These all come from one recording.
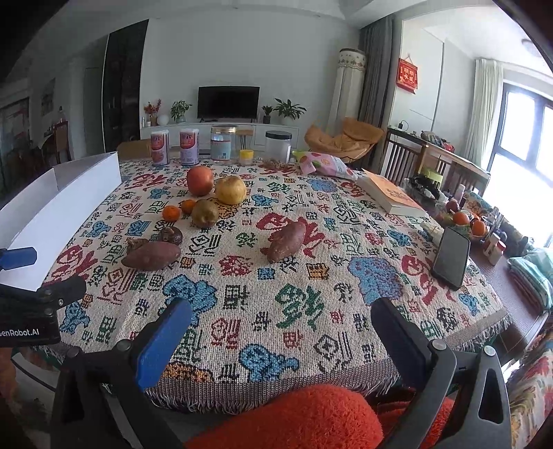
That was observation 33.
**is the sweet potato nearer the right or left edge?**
Left.

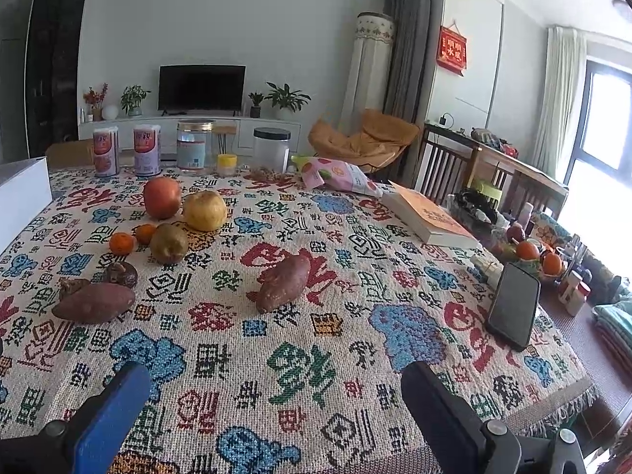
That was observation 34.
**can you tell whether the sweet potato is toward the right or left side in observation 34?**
Left.

